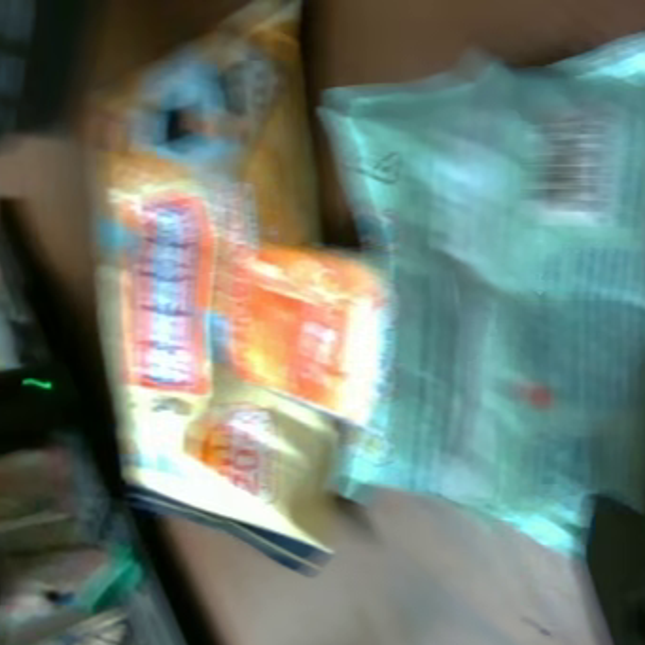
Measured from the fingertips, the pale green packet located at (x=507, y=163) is 4.7 in away.
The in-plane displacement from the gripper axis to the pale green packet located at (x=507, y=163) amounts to 2.4 in right and 1.8 in up.
